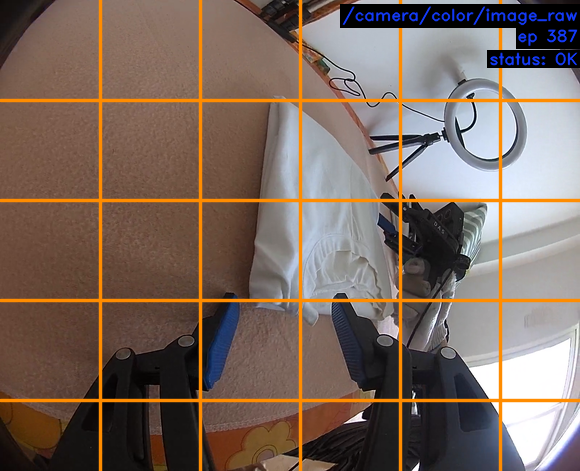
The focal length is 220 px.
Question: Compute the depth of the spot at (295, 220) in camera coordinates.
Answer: 140 mm

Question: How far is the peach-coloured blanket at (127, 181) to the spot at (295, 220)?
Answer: 101 mm

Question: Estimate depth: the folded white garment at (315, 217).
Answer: 160 mm

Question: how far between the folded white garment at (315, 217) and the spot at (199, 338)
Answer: 114 mm

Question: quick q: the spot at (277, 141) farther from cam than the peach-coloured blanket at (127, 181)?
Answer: yes

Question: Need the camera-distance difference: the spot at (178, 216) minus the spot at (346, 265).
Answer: -80 mm

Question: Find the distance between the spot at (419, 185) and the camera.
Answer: 726 mm

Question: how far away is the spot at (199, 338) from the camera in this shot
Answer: 76 mm

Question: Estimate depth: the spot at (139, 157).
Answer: 93 mm

